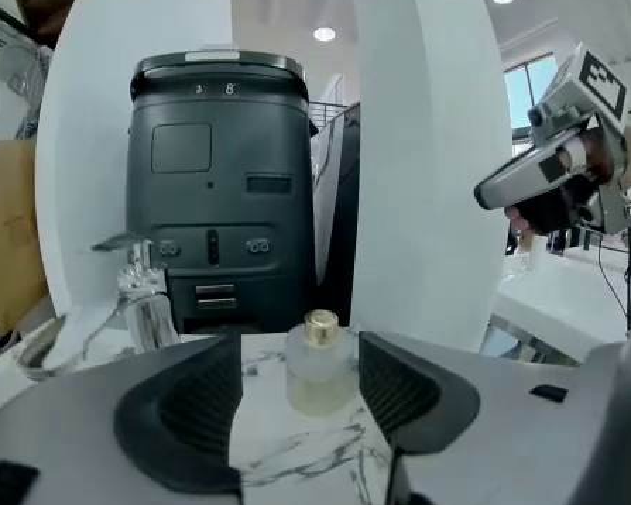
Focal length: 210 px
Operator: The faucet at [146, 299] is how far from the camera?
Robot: about 138 millimetres
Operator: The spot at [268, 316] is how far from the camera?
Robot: about 580 millimetres
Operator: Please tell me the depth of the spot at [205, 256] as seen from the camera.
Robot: about 496 millimetres
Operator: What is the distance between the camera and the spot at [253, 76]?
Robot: about 401 millimetres
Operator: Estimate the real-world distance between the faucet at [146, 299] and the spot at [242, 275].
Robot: about 401 millimetres
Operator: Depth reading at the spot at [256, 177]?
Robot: about 483 millimetres
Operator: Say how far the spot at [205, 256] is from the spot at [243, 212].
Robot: about 147 millimetres
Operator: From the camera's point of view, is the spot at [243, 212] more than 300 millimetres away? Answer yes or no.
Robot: yes
